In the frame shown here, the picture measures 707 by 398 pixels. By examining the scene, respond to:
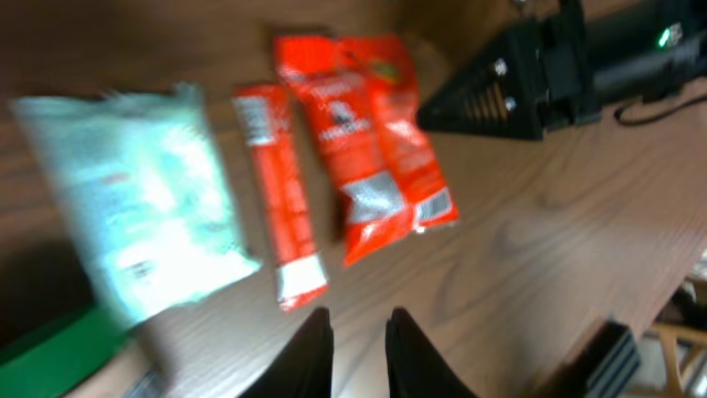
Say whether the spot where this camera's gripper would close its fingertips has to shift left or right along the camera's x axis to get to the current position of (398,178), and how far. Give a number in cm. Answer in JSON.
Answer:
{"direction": "right", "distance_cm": 3.2}

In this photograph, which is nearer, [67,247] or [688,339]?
[67,247]

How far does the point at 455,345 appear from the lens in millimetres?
331

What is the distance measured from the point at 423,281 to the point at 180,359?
0.638ft

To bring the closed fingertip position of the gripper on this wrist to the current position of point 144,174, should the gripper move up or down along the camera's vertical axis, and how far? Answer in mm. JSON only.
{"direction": "up", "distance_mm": 48}

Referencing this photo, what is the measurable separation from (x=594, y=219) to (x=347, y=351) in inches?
13.70

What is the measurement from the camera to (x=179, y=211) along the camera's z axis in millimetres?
209

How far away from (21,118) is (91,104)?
3.6 centimetres

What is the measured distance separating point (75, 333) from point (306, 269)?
13.6cm

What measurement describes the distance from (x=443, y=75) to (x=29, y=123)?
0.30 meters

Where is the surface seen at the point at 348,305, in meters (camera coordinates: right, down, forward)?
(-0.006, 0.083, 0.281)

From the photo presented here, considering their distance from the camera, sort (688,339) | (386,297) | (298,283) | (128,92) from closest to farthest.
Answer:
(128,92)
(298,283)
(386,297)
(688,339)

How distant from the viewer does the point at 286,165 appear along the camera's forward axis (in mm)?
249

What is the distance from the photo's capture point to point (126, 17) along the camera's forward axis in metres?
0.21

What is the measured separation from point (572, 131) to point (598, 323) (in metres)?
0.24

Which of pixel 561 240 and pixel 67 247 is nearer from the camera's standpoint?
pixel 67 247

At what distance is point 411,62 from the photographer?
0.31m

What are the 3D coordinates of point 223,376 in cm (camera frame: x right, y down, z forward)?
(-8.9, 11.8, 23.8)

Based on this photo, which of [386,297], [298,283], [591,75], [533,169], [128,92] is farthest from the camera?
[533,169]

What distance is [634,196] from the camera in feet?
1.56

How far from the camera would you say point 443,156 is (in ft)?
1.07

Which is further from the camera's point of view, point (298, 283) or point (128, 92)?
point (298, 283)

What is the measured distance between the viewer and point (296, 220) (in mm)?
253

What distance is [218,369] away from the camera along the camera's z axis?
237 millimetres

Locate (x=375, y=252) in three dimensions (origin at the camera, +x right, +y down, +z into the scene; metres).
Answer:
(0.015, 0.043, 0.292)

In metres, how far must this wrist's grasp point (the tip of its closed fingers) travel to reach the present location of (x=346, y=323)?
0.20

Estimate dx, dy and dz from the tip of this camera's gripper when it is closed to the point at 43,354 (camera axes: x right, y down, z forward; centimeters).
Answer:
(-13.2, 3.2, 5.6)
